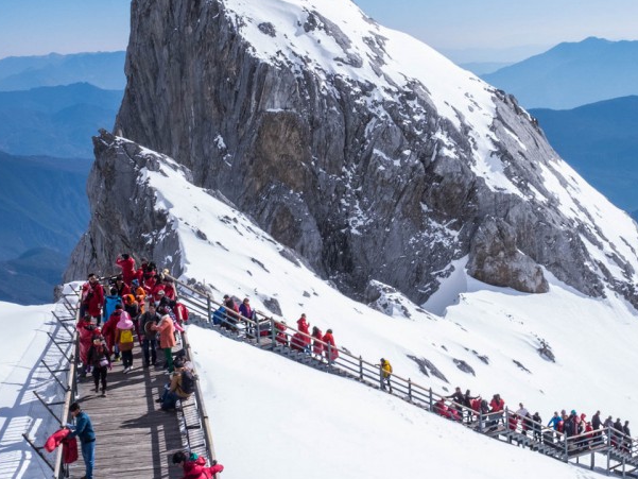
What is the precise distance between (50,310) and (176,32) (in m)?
44.0

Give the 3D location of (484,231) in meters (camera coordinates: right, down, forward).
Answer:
(11.88, -0.62, 61.14)

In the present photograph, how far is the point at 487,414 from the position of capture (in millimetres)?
28265

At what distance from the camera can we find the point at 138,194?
50.5 m

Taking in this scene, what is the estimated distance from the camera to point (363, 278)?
61.8m

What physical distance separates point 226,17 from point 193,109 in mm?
7513

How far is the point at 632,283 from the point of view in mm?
65199

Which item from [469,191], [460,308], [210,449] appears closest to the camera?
[210,449]

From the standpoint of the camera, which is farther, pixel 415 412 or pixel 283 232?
pixel 283 232

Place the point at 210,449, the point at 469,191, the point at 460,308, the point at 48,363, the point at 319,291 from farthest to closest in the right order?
the point at 469,191 > the point at 460,308 > the point at 319,291 > the point at 48,363 > the point at 210,449

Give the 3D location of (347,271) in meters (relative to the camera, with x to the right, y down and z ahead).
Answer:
(2.11, 2.31, 62.75)

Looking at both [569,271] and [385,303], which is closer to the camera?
[385,303]

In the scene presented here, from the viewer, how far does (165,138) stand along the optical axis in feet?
235

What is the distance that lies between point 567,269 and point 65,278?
36.4 meters

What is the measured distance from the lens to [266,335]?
27.4 metres

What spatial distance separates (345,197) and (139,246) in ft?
69.7

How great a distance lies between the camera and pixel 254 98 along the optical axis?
210 feet

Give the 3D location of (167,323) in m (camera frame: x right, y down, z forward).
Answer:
(-3.25, 1.82, 19.18)

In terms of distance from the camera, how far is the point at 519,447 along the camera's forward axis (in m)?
27.2

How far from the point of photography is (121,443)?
16497 millimetres

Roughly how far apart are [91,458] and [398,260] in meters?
48.9

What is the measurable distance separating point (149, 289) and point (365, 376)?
825cm
